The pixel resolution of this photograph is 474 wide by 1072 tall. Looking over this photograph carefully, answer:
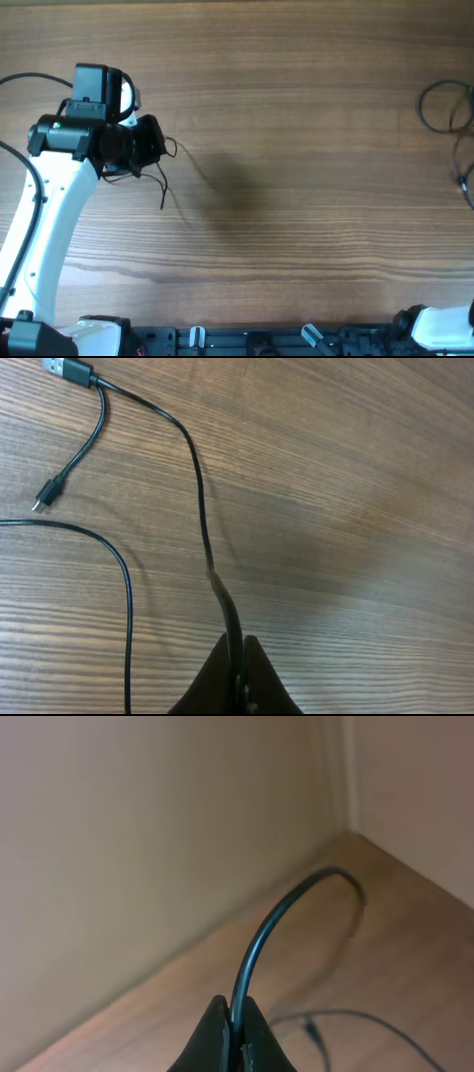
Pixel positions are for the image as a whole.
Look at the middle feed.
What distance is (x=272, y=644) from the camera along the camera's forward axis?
1.014ft

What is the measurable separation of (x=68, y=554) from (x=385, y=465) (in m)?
0.296

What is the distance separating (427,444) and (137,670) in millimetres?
359

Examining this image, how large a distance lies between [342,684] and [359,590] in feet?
0.366

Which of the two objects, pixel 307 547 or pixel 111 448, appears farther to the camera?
pixel 307 547

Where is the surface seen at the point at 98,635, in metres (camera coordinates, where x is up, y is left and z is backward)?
(-0.076, 0.107, -0.247)

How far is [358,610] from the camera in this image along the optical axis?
0.342 metres

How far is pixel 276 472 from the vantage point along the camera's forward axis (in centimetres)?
27.6

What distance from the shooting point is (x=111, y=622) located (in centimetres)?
24.9

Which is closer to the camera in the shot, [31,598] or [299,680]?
[31,598]

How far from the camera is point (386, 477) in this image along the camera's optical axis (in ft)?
1.057

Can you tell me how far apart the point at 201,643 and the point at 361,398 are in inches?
10.48

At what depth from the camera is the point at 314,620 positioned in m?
0.323

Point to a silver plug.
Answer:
[69,370]

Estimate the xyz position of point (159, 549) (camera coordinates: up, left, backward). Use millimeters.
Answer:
(-10, 60, -252)

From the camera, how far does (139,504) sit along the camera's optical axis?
0.240 metres

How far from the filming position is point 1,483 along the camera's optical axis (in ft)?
0.677

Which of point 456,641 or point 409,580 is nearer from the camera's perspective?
point 409,580
